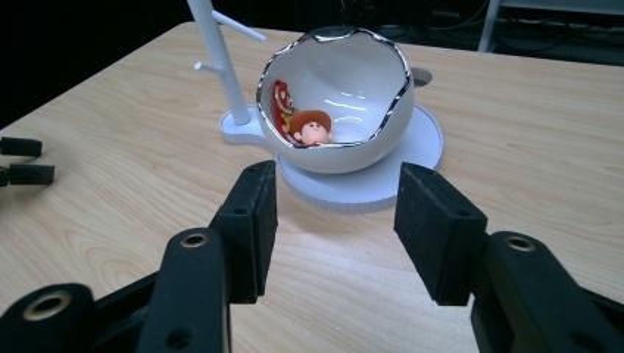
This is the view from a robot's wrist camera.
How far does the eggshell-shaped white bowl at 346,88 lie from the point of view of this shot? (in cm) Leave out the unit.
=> 32.9
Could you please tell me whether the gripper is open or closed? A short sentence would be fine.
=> The gripper is open.
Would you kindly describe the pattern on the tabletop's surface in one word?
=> Woodgrain
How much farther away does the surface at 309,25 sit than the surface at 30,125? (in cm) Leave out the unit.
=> 114.2
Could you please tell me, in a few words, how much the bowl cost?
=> Sorry, I can't tell its price.
